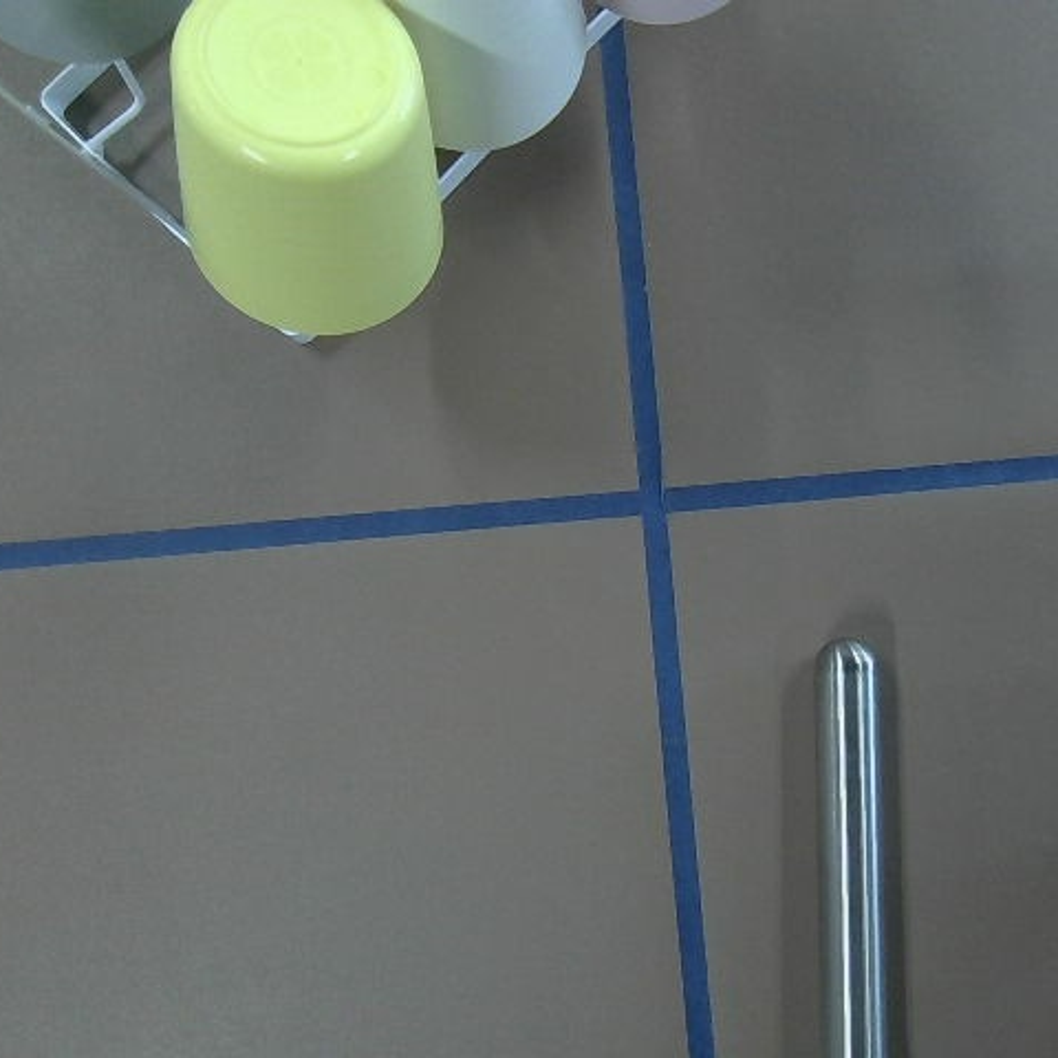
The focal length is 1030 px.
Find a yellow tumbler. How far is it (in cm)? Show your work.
Pixel: (307, 164)
Edge pixels: (179, 176), (433, 150)
Size in the image = √((433 − 179)² + (176 − 150)²) = 255 px
Real size ≈ 6.4 cm
Distance from the camera = focal length × real size ÷ size in the image = 1030 × 6.4 ÷ 255 = 25.9 cm
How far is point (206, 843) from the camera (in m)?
0.386
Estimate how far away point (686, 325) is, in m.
0.402
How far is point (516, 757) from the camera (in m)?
0.393
